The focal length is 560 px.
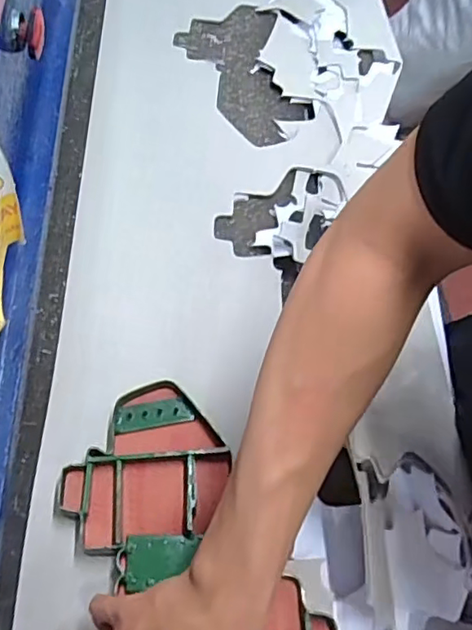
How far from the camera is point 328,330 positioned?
0.349 meters

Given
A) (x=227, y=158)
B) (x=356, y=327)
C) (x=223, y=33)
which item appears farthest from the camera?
(x=223, y=33)

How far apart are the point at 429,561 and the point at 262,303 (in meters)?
0.268

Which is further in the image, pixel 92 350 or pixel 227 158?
pixel 227 158

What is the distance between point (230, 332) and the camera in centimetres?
59.8

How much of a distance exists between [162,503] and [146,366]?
0.144m

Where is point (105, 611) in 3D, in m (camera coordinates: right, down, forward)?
(-0.094, 0.206, 0.403)

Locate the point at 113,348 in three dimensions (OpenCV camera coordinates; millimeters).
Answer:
(-135, 35, 604)

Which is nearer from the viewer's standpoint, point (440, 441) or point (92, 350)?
point (440, 441)

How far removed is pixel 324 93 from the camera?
780 mm

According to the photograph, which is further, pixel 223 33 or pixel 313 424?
pixel 223 33

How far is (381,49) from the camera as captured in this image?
834mm

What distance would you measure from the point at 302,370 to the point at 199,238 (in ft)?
1.046

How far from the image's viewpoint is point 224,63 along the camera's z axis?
2.566ft

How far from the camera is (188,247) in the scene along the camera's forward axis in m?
0.635

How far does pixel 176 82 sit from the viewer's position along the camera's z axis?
0.743 metres

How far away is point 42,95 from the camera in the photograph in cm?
52.7

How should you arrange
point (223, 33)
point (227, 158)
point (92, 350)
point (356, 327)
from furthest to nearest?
point (223, 33)
point (227, 158)
point (92, 350)
point (356, 327)

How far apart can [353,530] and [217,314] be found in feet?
0.771

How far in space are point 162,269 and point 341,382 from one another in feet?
1.059

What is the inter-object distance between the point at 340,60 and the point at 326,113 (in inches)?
4.37

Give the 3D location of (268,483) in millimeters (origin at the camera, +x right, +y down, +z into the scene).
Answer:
(17, 102, 363)

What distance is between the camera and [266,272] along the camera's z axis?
24.73 inches
